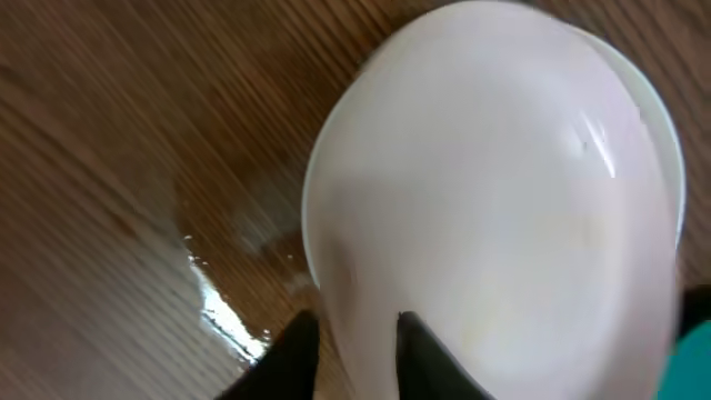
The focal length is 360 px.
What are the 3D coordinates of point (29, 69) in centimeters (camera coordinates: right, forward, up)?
(-16.6, 18.1, 6.7)

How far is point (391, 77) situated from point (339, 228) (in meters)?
0.077

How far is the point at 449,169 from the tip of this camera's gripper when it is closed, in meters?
0.108

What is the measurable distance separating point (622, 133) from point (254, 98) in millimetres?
185

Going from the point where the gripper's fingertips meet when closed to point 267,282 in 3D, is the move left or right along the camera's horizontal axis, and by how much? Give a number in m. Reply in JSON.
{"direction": "left", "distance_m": 0.049}

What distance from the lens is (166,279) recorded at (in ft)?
0.661

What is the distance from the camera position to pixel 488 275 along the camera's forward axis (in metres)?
0.194

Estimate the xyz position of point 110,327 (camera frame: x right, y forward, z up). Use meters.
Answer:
(-0.142, 0.206, -0.073)

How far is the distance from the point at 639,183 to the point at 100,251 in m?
0.289

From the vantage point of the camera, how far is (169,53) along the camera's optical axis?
18.1cm

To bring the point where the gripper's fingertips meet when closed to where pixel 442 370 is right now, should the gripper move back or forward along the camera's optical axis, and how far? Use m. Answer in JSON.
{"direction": "back", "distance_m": 0.032}

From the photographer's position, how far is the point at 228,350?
209 millimetres

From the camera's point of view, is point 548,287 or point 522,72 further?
point 548,287

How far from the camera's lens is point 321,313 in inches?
8.13

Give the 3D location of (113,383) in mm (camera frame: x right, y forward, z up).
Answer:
(-145, 212, -109)

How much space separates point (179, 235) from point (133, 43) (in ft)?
0.330

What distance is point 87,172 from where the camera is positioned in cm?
19.1

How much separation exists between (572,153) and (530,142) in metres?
0.023

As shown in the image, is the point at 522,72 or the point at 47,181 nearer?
the point at 522,72

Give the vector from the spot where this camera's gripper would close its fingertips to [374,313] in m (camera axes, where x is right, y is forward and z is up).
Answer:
(0.011, 0.101, -0.028)

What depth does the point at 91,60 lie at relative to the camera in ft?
0.594

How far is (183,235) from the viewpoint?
0.197 meters

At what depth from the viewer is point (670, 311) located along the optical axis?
0.205 metres

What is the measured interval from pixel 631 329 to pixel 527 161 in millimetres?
120
